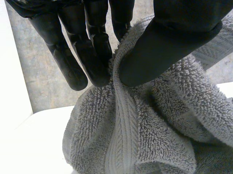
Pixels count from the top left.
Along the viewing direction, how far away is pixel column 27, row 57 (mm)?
596 mm.
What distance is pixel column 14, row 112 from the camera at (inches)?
20.6 in.
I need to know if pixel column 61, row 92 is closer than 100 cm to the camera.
Yes.
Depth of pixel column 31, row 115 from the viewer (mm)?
607 mm.
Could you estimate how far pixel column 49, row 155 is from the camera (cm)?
35.7 cm.
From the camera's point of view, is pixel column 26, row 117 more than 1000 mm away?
No.
